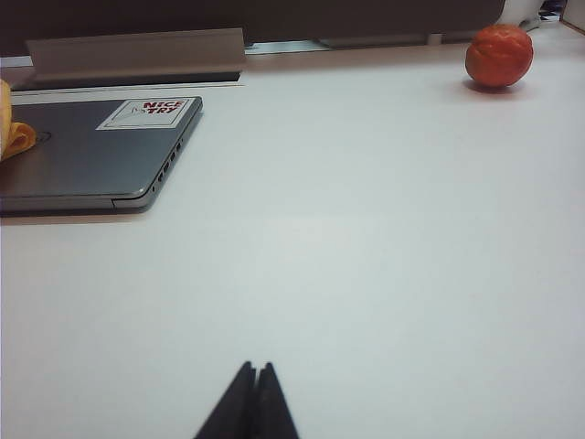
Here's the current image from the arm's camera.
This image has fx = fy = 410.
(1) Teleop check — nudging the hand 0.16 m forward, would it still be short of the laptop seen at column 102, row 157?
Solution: yes
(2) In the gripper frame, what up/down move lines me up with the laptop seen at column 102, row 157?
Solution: Go 3.1 in down.
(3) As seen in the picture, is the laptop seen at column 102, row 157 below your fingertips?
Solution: No.
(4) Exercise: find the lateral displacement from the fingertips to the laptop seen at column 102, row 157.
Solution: Estimate: 7.3 in to the left.
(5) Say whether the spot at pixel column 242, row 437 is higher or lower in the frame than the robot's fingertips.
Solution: The spot at pixel column 242, row 437 is lower in the frame.
